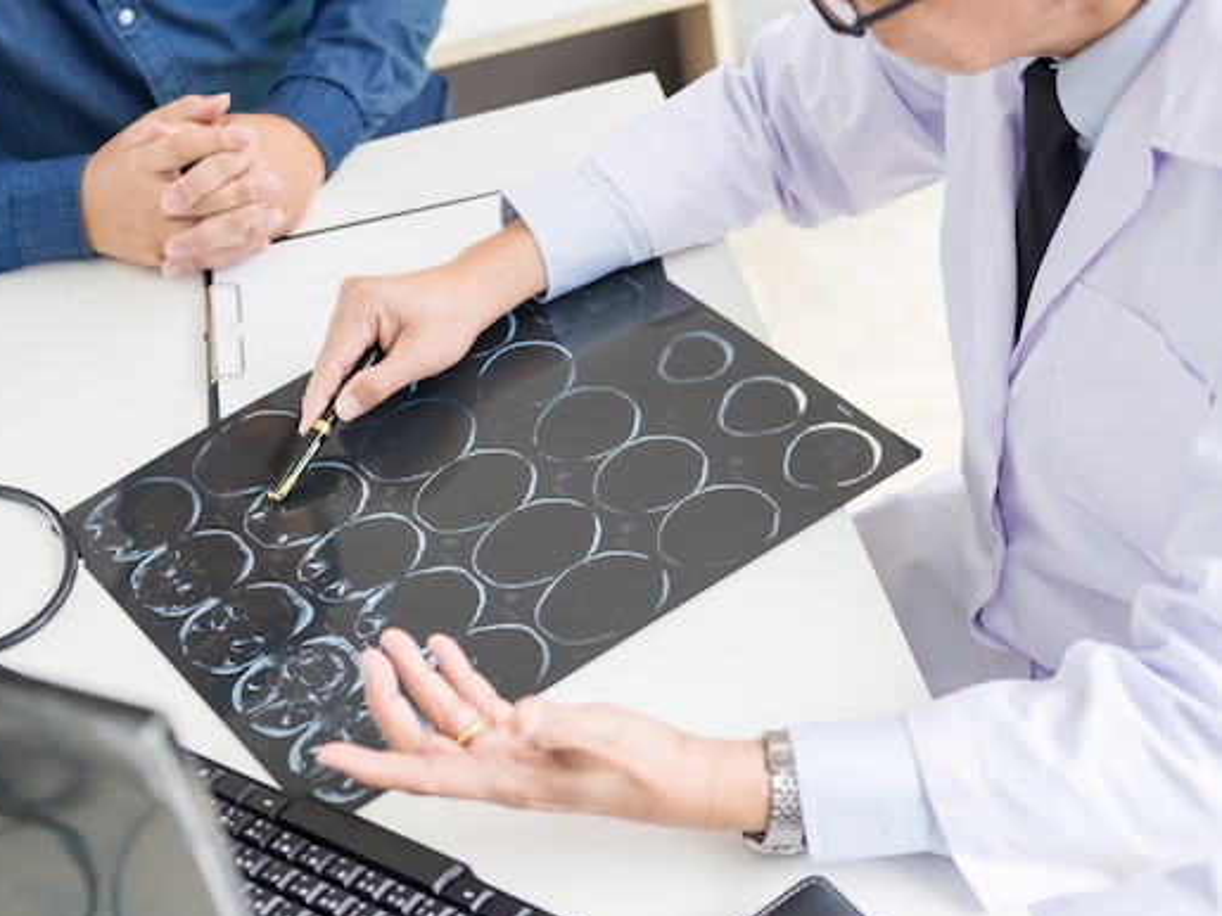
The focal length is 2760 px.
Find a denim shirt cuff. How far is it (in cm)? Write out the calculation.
Location: (48, 212)
Opposite edges: (48, 259), (51, 160)
Size in the image = √((51 - 48)² + (259 - 160)²) = 99 px
True size ≈ 5.7 cm
Distance from the camera = focal length · true size / size in the image = 2760 · 5.7 / 99 = 158.9 cm
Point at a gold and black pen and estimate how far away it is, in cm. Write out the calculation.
Location: (316, 437)
Opposite edges: (271, 501), (376, 347)
Size in the image = √((376 - 271)² + (501 - 347)²) = 186 px
True size ≈ 9.4 cm
Distance from the camera = focal length · true size / size in the image = 2760 · 9.4 / 186 = 139.5 cm
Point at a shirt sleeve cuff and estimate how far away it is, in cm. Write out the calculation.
Location: (862, 791)
Opposite edges: (812, 724), (909, 853)
Size in the image = √((909 - 812)² + (853 - 724)²) = 161 px
True size ≈ 6.8 cm
Distance from the camera = focal length · true size / size in the image = 2760 · 6.8 / 161 = 116.6 cm
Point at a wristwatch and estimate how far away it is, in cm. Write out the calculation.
Location: (781, 800)
Opposite edges: (779, 855), (781, 729)
Size in the image = √((781 - 779)² + (855 - 729)²) = 126 px
True size ≈ 5.4 cm
Distance from the camera = focal length · true size / size in the image = 2760 · 5.4 / 126 = 118.3 cm
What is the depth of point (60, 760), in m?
0.871
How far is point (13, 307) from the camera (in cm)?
159.1
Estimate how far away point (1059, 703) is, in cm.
118.4
